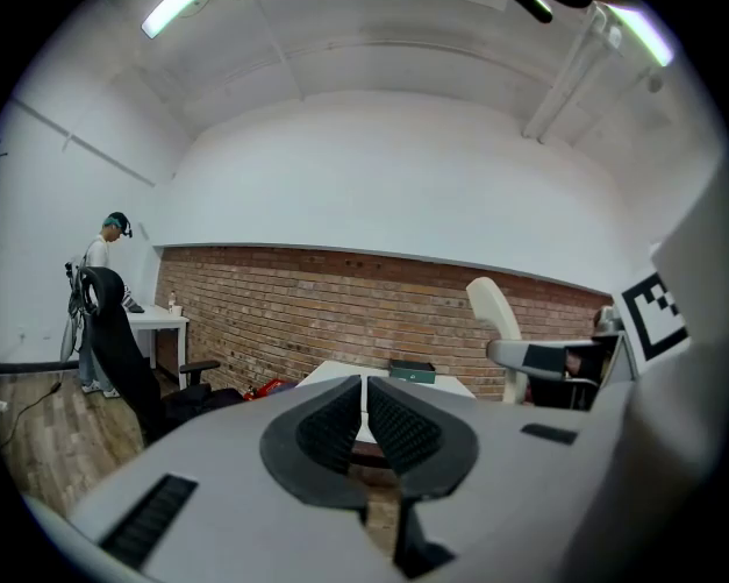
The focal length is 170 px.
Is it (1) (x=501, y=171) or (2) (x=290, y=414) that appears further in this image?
(1) (x=501, y=171)

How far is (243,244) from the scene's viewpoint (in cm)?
110.1

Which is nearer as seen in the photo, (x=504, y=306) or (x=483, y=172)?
(x=504, y=306)

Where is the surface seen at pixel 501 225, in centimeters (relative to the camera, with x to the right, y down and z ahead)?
(84.8, -40.8, 88.4)

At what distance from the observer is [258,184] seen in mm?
1112

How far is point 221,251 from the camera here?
1.250 metres

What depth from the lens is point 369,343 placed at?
104.7 centimetres

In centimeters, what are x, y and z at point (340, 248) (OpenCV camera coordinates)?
(-14.3, -25.3, 100.5)

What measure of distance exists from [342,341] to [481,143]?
1.730 metres

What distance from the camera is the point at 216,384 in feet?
3.705

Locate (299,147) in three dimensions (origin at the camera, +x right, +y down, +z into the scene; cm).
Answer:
(-51.8, -114.9, 111.2)

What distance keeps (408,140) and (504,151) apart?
2.404ft

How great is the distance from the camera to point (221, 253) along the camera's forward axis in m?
1.249

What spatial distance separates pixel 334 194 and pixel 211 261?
4.089 ft

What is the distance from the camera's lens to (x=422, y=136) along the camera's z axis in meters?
0.986

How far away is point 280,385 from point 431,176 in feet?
5.488

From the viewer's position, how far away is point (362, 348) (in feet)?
3.437

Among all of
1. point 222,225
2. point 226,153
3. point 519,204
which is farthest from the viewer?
point 226,153

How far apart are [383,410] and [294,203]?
4.134 ft

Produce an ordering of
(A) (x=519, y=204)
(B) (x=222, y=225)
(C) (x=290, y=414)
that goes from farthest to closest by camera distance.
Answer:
(B) (x=222, y=225) → (A) (x=519, y=204) → (C) (x=290, y=414)

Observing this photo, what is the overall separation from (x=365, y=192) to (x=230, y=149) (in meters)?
1.627

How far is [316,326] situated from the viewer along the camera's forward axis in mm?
1091

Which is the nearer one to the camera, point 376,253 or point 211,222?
point 376,253
